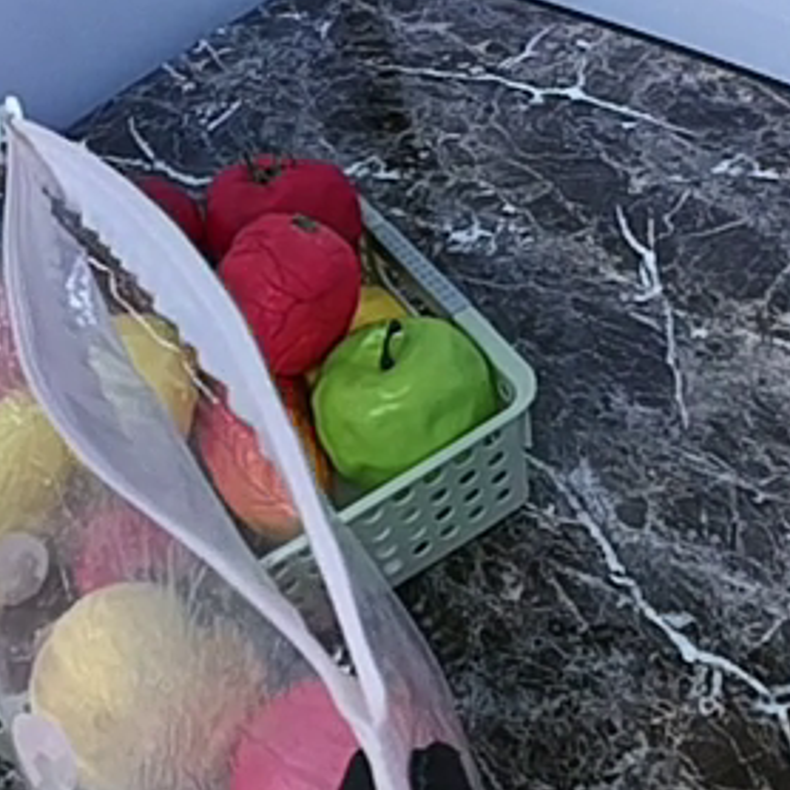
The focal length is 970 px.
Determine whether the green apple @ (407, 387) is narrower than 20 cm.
yes
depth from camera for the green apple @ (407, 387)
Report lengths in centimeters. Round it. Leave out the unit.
39
